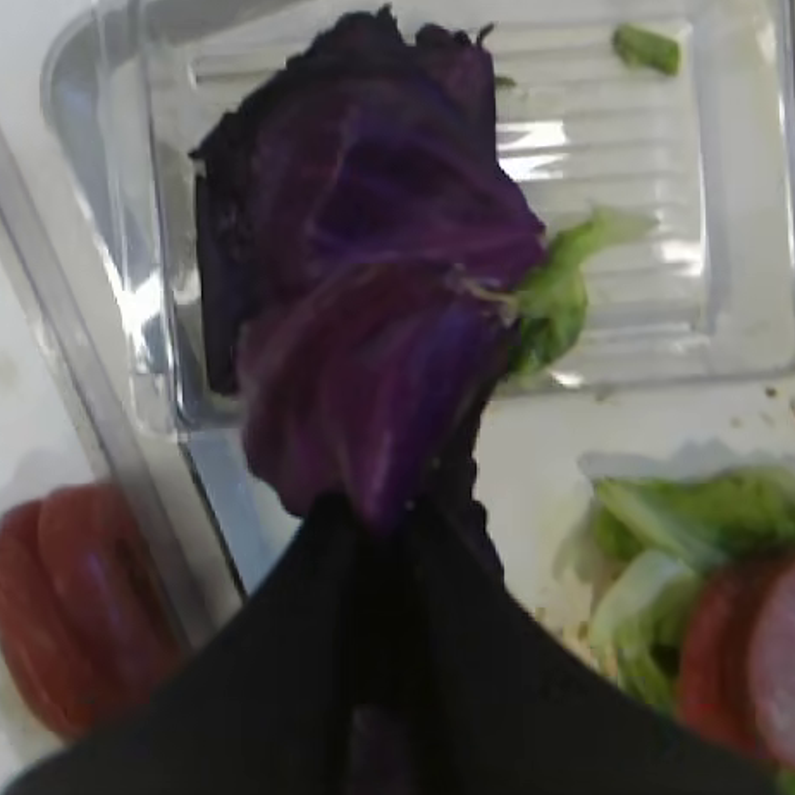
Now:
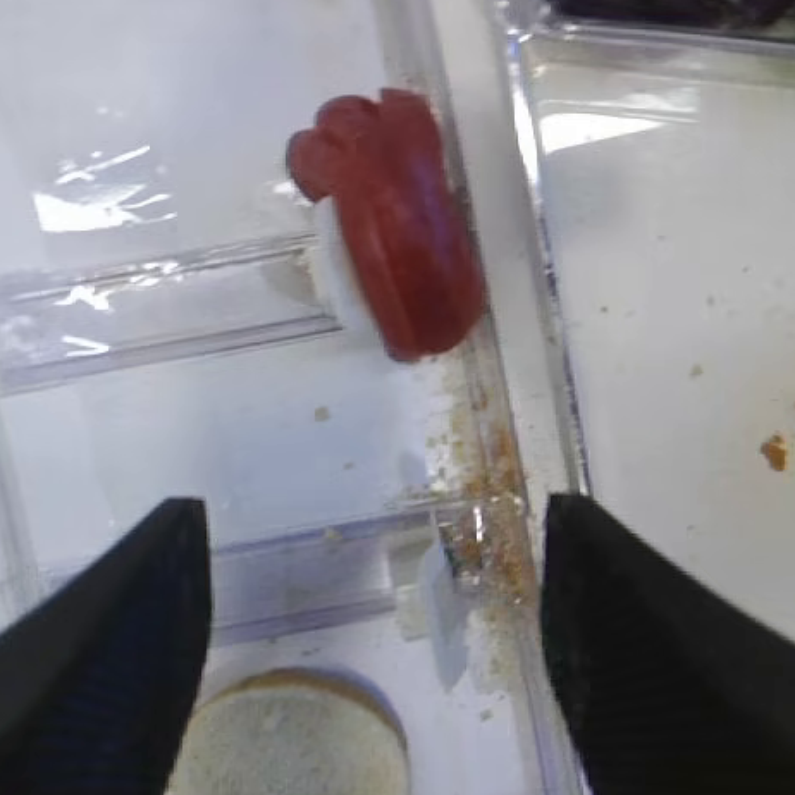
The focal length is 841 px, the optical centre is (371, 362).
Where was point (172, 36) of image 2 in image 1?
out of view
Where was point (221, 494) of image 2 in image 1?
out of view
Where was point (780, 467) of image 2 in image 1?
hidden
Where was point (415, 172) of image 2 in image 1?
[73, 596]
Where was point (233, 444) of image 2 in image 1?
out of view
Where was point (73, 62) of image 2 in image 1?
out of view
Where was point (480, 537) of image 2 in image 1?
out of view
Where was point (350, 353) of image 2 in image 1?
hidden
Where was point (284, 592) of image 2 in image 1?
out of view
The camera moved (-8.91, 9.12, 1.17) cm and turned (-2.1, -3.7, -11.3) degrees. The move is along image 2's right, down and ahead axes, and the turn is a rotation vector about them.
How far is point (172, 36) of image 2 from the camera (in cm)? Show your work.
In image 1: out of view, so can't triangulate
Depth by eye: about 27.9 cm
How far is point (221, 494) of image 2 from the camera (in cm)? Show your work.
In image 1: out of view, so can't triangulate
Depth by eye: about 29.3 cm
